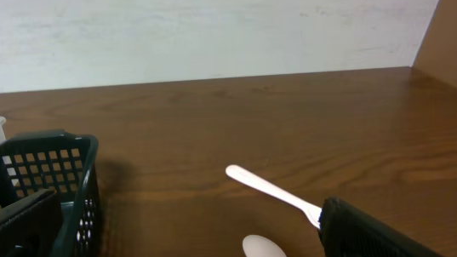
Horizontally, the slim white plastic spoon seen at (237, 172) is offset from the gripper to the right.
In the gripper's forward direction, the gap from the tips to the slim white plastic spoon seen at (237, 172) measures 221 mm.
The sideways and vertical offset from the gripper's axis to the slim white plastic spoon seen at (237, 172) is 61 mm right and 144 mm down.
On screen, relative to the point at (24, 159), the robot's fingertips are lower.
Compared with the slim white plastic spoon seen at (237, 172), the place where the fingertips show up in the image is lower.
